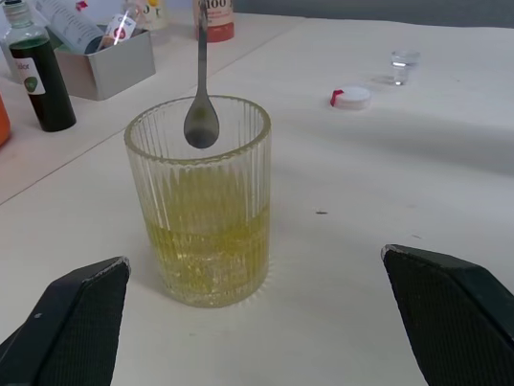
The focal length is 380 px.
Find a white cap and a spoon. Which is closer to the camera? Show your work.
White cap: pixel (348, 97), depth ≈ 38.3 cm
Spoon: pixel (201, 125), depth ≈ 19.2 cm
Comparison: 19.2 < 38.3
Answer: spoon
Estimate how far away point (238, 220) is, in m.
0.182
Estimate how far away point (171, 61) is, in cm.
53.9
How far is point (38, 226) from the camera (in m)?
0.284
